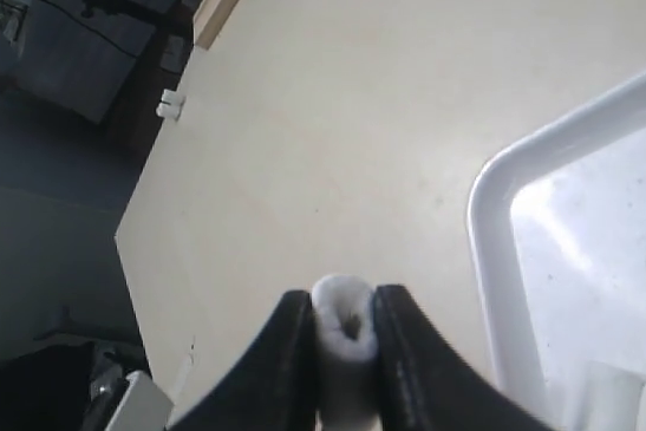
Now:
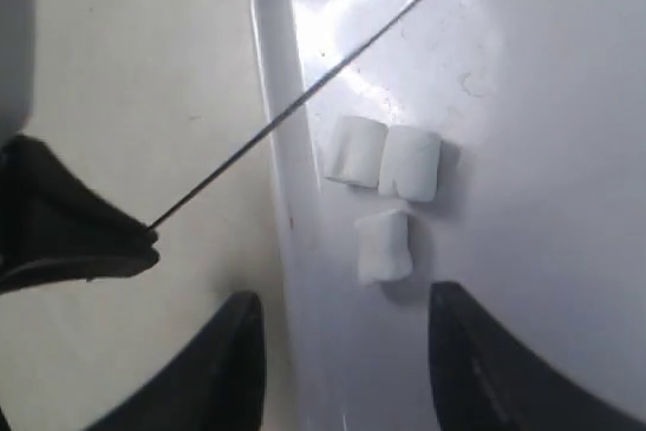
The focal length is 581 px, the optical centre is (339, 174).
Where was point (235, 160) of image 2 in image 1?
hidden
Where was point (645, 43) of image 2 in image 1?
out of view
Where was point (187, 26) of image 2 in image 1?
[403, 231]
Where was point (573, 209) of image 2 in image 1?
out of view
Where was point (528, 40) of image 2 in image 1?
out of view
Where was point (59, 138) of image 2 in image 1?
hidden
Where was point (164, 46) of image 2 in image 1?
[382, 249]
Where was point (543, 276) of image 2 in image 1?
out of view
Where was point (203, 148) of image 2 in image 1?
hidden
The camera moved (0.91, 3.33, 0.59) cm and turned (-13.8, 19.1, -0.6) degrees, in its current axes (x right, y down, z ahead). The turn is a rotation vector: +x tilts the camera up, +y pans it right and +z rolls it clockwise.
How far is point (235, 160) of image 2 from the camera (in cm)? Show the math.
Match in image 1: hidden, so can't triangulate
Estimated depth ≈ 28.5 cm
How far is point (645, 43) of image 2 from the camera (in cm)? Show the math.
Match in image 1: out of view, so can't triangulate
Estimated depth ≈ 18.4 cm
